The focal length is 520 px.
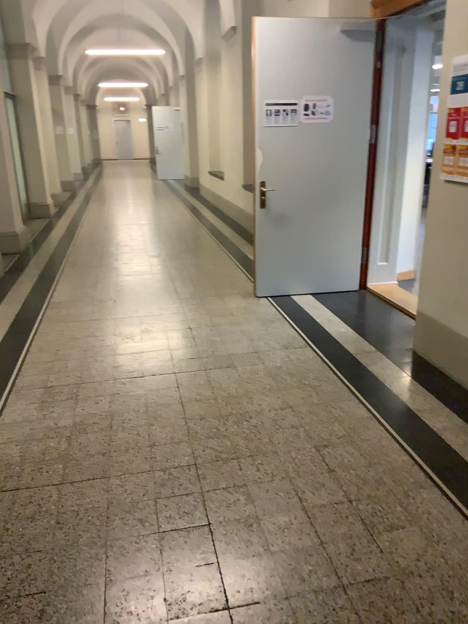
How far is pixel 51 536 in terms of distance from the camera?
2.01 m

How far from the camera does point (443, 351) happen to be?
326cm

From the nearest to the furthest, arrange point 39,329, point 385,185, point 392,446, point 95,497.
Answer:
point 95,497
point 392,446
point 39,329
point 385,185

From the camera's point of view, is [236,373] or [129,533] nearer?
[129,533]

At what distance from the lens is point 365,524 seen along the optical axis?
2.05 m

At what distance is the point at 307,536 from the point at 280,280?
3.10m

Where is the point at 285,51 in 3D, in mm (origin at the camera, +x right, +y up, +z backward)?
(428, 2084, -4242)

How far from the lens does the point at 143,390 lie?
3.16 meters

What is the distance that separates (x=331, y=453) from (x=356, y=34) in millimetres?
3505

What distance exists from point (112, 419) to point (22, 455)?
0.49 metres

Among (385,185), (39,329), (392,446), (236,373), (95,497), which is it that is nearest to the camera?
(95,497)

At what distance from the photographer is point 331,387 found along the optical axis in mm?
3162

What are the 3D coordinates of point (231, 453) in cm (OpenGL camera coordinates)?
(-1, -72, -252)

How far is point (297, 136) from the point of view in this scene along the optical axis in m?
4.48

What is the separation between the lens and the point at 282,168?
454cm

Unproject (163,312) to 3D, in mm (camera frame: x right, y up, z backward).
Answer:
(-606, -60, -4496)

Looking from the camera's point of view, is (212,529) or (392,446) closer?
(212,529)

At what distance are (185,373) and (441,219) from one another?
190 cm

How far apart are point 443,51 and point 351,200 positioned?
5.71 ft

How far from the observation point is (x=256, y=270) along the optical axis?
15.8 ft

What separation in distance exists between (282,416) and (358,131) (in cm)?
286

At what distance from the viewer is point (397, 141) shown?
4684 millimetres
